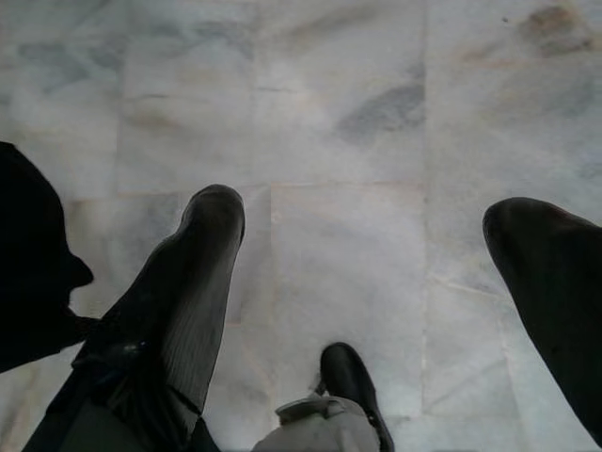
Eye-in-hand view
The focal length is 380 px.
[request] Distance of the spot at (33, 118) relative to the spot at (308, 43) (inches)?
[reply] 24.0 inches
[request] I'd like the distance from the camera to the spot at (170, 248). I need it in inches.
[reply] 2.9 inches
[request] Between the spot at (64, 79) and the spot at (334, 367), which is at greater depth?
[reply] The spot at (64, 79)
